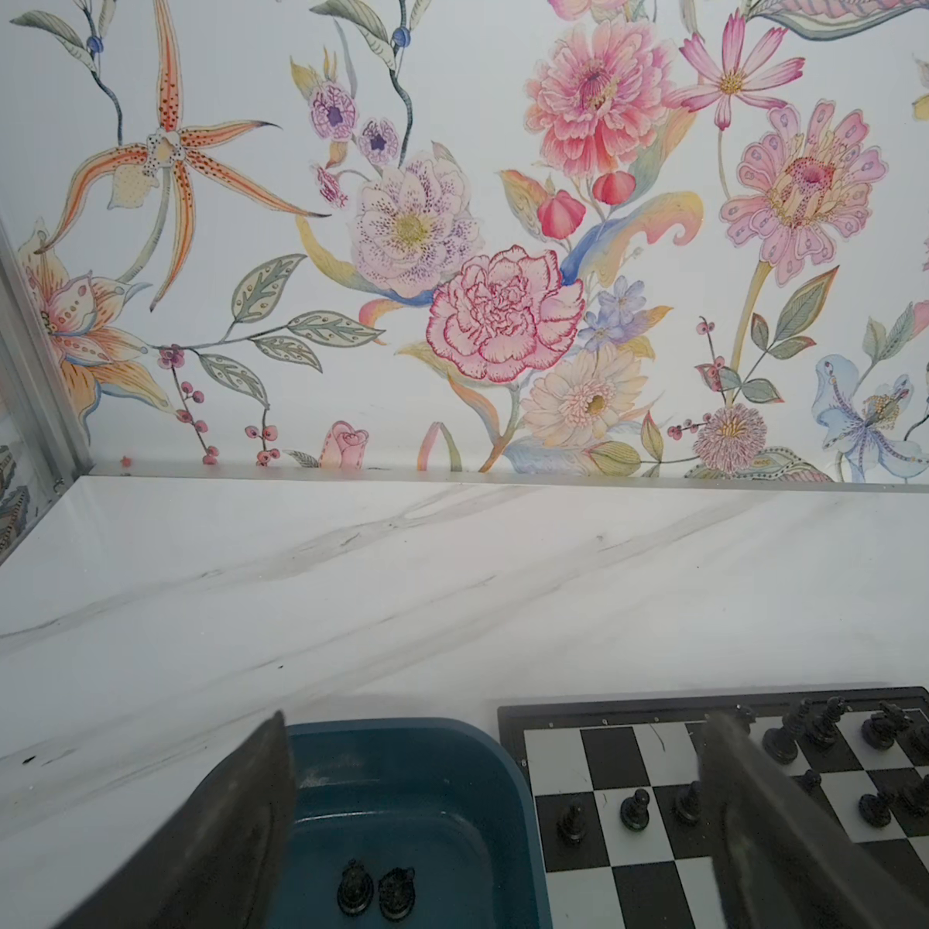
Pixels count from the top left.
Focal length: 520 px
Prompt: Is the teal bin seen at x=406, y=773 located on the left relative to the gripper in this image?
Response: Yes.

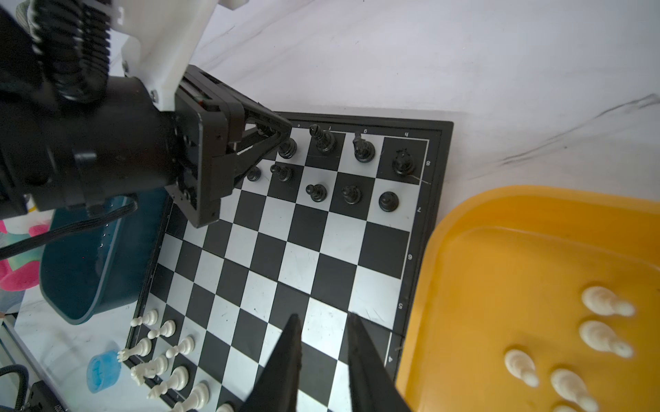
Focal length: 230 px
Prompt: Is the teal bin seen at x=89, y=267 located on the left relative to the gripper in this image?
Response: Yes.

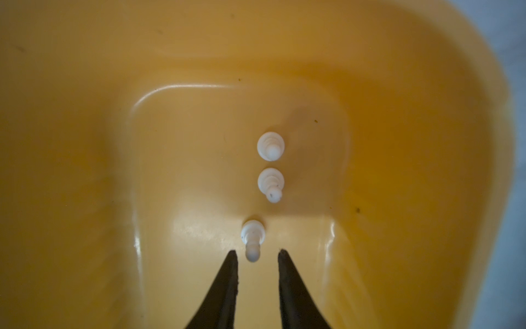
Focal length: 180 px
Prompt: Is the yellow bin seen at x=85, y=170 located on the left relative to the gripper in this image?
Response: Yes.

